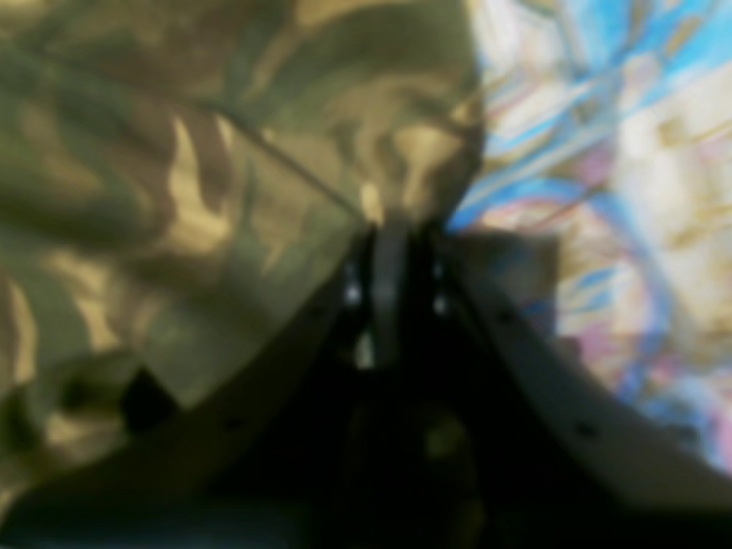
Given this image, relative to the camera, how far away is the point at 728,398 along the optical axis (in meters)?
0.149

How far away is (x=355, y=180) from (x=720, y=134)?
0.132 metres

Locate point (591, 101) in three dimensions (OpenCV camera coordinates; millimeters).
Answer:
(76, -58, 133)

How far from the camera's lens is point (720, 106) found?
13.4 centimetres

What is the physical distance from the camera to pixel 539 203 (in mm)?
138

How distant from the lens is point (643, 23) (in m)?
0.129

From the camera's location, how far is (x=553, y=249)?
0.461 ft

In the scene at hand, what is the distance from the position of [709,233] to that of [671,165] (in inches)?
1.18

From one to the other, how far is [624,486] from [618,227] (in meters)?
0.120

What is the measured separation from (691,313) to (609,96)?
0.086 m

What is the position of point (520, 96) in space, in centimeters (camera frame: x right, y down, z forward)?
(5.0, -5.8, 13.1)

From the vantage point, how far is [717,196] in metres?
0.139

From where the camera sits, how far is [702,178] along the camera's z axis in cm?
13.8

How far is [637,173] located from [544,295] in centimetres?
5.3

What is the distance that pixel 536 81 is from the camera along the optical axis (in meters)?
0.131

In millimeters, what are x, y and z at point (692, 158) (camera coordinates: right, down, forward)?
(116, -41, 136)

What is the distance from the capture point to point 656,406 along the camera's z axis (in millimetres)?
150

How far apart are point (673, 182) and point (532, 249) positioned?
5.7 centimetres
